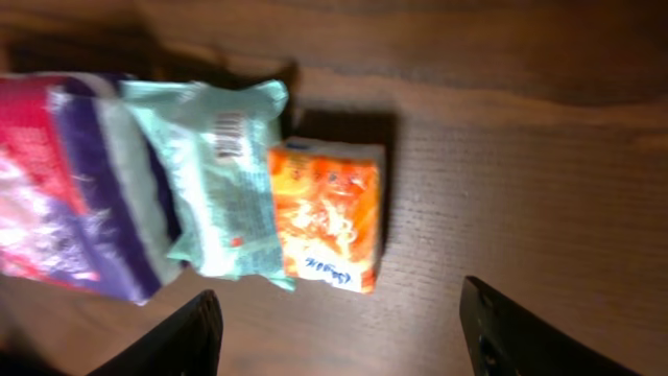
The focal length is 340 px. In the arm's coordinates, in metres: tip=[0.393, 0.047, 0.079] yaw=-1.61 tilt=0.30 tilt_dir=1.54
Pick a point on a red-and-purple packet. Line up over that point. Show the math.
Red-and-purple packet: pixel (63, 188)
Spot straight below the gripper: (371, 216)
Error right in the image ≈ -0.149 m
Error up in the image ≈ 0.000 m
Image right, in the arm's axes = (cos(yaw), sin(yaw)) = (cos(-1.61), sin(-1.61)) = (-0.039, -0.999)
Image up, in the arm's axes = (-sin(yaw), cos(yaw)) = (0.999, -0.039)
Move = error right × image right + error up × image up = -0.149 × (-0.039, -0.999) + 0.000 × (0.999, -0.039) = (0.006, 0.149) m
New position = tip + move = (0.393, 0.047) + (0.006, 0.149) = (0.399, 0.196) m
Distance to move = √(0.006² + 0.149²) = 0.149 m
Lined up before moving (within 0.02 m)? 0.149 ≥ 0.02, so no
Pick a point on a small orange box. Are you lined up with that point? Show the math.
Small orange box: pixel (326, 213)
Spot straight below the gripper: (371, 216)
Error right in the image ≈ -0.020 m
Error up in the image ≈ -0.003 m
Image right, in the arm's axes = (cos(yaw), sin(yaw)) = (cos(-1.61), sin(-1.61)) = (-0.039, -0.999)
Image up, in the arm's axes = (-sin(yaw), cos(yaw)) = (0.999, -0.039)
Move = error right × image right + error up × image up = -0.020 × (-0.039, -0.999) + (-0.003) × (0.999, -0.039) = (-0.002, 0.020) m
New position = tip + move = (0.393, 0.047) + (-0.002, 0.020) = (0.391, 0.067) m
Distance to move = √((-0.002)² + 0.020²) = 0.02010 m
Lined up (within 0.02 m)? 0.02010 ≥ 0.02, so no
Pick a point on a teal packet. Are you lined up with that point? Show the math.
Teal packet: pixel (224, 178)
Spot straight below the gripper: (371, 216)
Error right in the image ≈ -0.073 m
Error up in the image ≈ 0.006 m
Image right, in the arm's axes = (cos(yaw), sin(yaw)) = (cos(-1.61), sin(-1.61)) = (-0.039, -0.999)
Image up, in the arm's axes = (-sin(yaw), cos(yaw)) = (0.999, -0.039)
Move = error right × image right + error up × image up = -0.073 × (-0.039, -0.999) + 0.006 × (0.999, -0.039) = (0.009, 0.073) m
New position = tip + move = (0.393, 0.047) + (0.009, 0.073) = (0.402, 0.120) m
Distance to move = √(0.009² + 0.073²) = 0.074 m
Lined up (within 0.02 m)? 0.074 ≥ 0.02, so no
